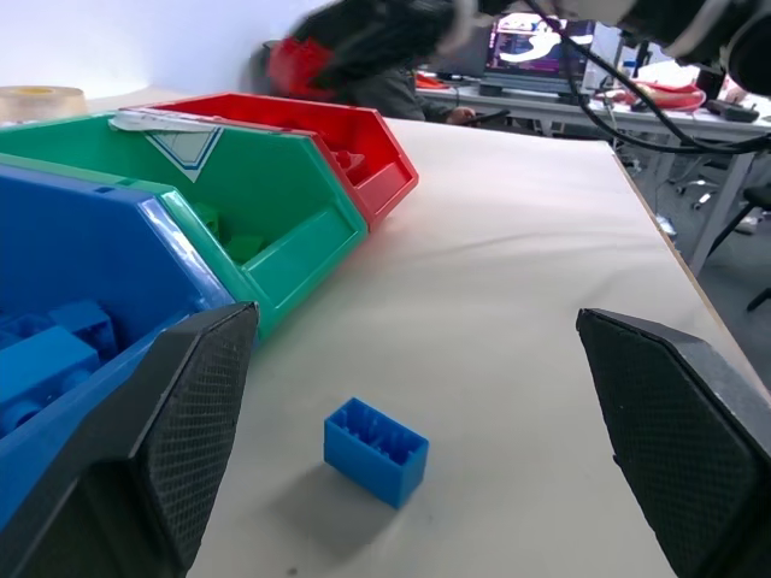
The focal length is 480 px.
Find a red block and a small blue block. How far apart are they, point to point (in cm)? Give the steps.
Red block: at (354, 161), depth ≈ 30.6 cm
Small blue block: at (370, 448), depth ≈ 14.5 cm
Difference across the image ≈ 13.2 cm
Depth difference = 30.6 − 14.5 = 16.1 cm
Total distance = √(difference across the image² + depth difference²) = √(13.2² + 16.1²) = 20.8 cm
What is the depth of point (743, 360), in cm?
23.2
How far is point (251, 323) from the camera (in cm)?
9.8
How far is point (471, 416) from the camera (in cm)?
18.7
